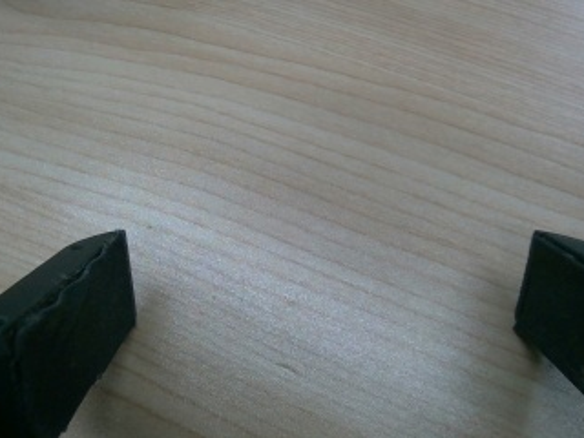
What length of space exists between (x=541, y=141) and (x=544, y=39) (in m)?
0.048

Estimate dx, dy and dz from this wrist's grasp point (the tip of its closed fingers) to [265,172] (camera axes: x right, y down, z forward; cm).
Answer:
(-1.6, -2.0, 0.3)

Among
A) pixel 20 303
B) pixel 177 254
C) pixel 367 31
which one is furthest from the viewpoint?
pixel 367 31

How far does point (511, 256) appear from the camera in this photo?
103 millimetres

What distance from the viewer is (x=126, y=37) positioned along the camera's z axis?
14.2 cm

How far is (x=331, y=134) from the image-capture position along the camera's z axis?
0.121 metres

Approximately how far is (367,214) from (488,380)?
0.049 metres

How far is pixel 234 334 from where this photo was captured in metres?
0.095

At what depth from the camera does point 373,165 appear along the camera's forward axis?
0.116 m

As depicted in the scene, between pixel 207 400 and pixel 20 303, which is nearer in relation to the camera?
pixel 20 303

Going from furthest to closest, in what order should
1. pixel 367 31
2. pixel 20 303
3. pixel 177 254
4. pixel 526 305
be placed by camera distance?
pixel 367 31 > pixel 177 254 > pixel 526 305 > pixel 20 303

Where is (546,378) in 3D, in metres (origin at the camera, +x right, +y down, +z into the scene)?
(0.058, 0.036, 0.090)

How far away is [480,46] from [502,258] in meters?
0.080

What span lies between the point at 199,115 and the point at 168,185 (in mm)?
26

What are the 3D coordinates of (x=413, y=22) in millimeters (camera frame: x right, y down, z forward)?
(44, -72, 144)

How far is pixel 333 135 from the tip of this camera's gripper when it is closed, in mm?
33

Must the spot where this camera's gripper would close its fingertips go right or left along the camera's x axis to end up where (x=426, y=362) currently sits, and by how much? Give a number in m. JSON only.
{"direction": "right", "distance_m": 0.023}

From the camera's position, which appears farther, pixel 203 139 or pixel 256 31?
pixel 256 31

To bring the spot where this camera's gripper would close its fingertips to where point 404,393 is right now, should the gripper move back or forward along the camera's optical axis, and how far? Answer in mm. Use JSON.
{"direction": "back", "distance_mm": 24}

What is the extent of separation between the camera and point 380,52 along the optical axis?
137mm

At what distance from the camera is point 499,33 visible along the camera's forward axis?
14.2cm

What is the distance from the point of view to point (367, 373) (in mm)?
91

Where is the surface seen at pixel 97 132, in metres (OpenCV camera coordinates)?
(-0.060, -0.027, 0.122)

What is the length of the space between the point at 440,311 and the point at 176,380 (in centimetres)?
6.5

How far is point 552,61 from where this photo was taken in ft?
0.443

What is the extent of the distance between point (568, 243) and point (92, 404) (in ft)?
0.342
